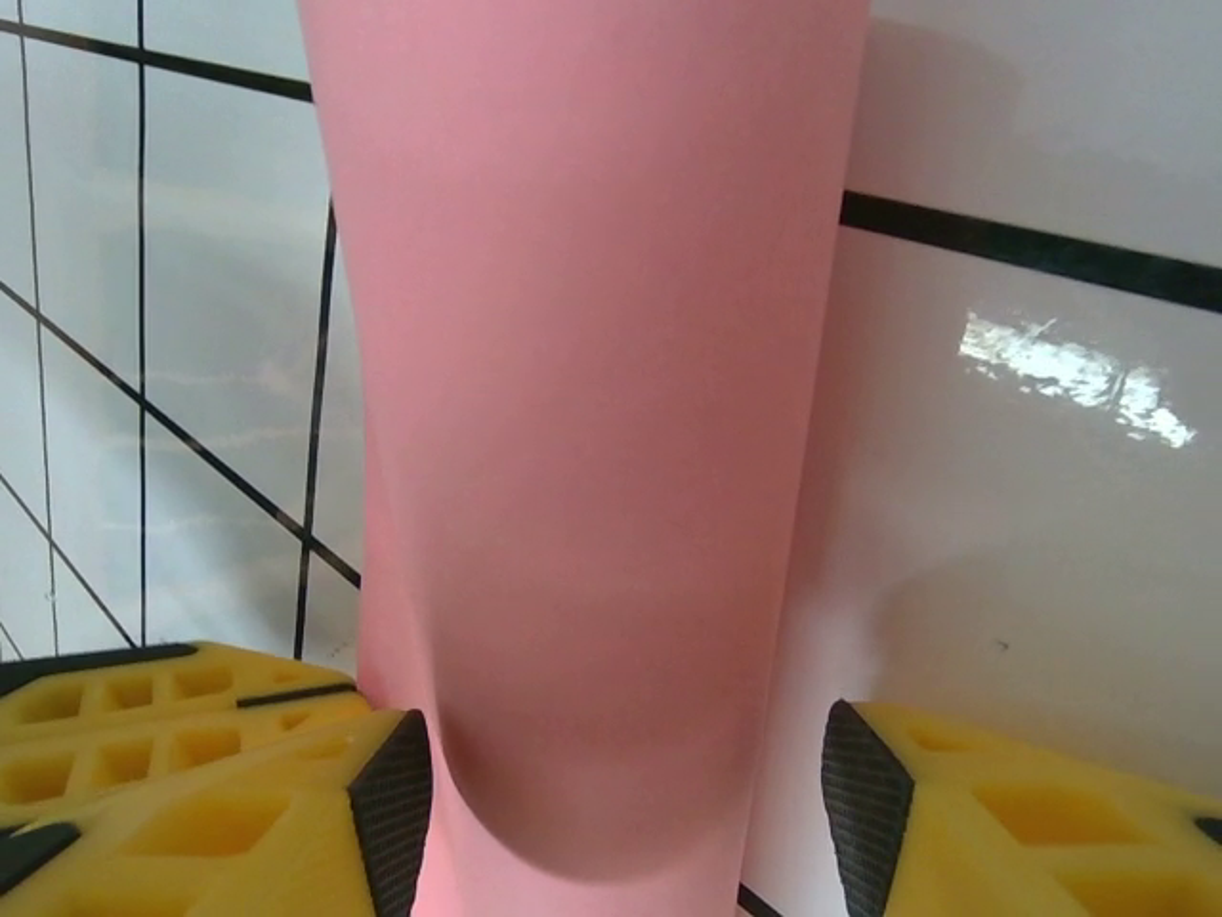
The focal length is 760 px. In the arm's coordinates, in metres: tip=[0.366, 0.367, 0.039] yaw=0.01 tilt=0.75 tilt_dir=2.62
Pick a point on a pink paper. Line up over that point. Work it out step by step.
Pink paper: pixel (587, 191)
Spot straight below the gripper: (627, 745)
Offset right in the picture ≈ 0.008 m (measured in the arm's xy plane; from this camera angle, the point appears left of the landing spot)
Offset up in the picture ≈ 0.062 m
Picture right, in the arm's axes = (cos(yaw), sin(yaw)) = (cos(0.01), sin(0.01)) = (1.000, 0.010)
Picture up, in the arm's axes = (-sin(yaw), cos(yaw)) = (-0.010, 1.000)
Move = offset right · picture right + offset up · picture up = 0.008 · (1.000, 0.010) + 0.062 · (-0.010, 1.000) = (0.007, 0.062) m
Target = tip + move = (0.366, 0.367) + (0.007, 0.062) = (0.373, 0.429) m
Distance to move = √(0.007² + 0.062²) = 0.062 m
Lined up before the move (within 0.02 m)? 0.062 ≥ 0.02, so no
